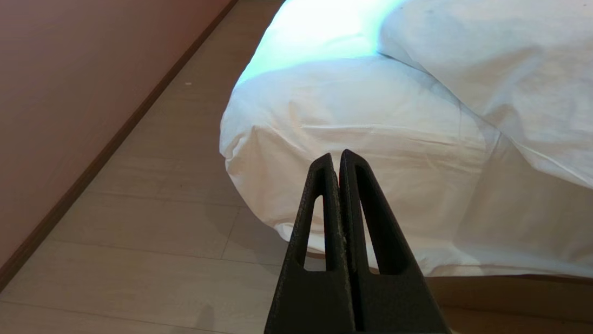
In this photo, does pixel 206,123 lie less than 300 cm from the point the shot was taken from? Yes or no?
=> yes
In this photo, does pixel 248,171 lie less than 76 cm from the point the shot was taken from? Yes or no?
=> yes
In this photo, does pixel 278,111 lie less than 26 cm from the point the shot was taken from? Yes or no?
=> no
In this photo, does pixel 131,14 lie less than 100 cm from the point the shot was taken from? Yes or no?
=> no
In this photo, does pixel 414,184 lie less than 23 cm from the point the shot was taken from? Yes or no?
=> no
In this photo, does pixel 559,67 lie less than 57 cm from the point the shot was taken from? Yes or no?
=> yes
